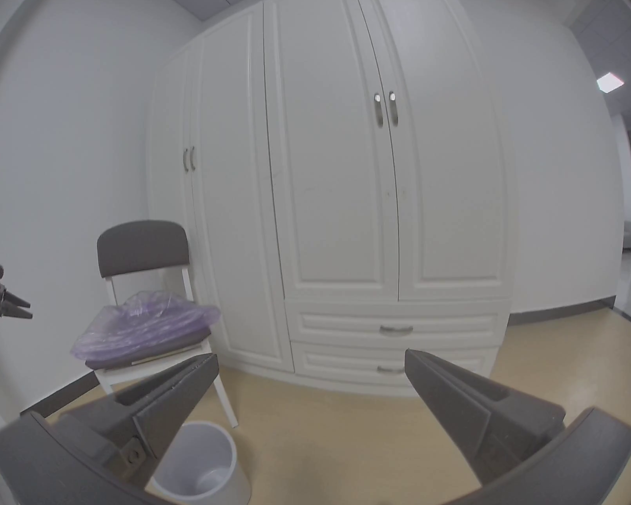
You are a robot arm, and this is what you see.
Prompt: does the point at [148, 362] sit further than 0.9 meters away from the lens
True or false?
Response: False.

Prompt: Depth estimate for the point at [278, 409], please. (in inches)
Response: ~27.0 inches.

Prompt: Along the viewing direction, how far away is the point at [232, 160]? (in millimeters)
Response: ~698 millimeters.

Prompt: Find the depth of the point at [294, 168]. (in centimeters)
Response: ~64.0 centimeters.

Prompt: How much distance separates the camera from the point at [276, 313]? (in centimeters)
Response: ~76.5 centimeters.

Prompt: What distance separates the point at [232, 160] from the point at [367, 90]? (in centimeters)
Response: ~53.2 centimeters.

